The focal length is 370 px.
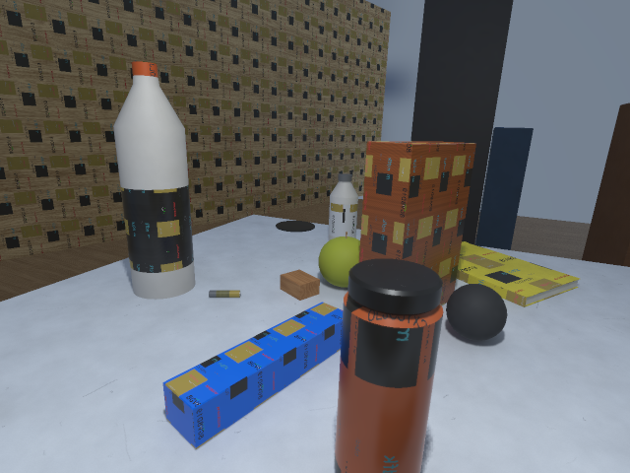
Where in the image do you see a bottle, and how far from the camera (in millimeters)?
[343, 208], 768 millimeters

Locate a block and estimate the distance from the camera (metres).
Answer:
(299,284), 0.523 metres

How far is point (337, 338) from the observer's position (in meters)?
0.400

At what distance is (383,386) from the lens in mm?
212

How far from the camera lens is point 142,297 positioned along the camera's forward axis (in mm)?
519

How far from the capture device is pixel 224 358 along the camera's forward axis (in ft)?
1.075

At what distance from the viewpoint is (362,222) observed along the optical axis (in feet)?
1.434

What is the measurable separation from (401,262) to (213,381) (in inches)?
7.12

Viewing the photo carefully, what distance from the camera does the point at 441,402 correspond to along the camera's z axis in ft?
1.101

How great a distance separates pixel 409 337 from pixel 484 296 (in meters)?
0.252

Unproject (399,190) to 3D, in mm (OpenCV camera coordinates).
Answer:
(91, -49, 394)

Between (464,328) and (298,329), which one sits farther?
(464,328)

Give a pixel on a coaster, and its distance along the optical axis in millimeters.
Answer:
(295,226), 910 millimeters

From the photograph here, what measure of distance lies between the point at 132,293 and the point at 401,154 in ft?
1.383

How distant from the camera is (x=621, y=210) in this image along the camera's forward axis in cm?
118.2

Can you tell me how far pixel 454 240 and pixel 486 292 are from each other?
0.337 ft

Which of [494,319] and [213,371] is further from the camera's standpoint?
[494,319]

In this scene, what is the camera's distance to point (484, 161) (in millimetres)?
1800

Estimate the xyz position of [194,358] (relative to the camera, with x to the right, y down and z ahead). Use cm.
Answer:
(-12.8, 12.9, 38.8)
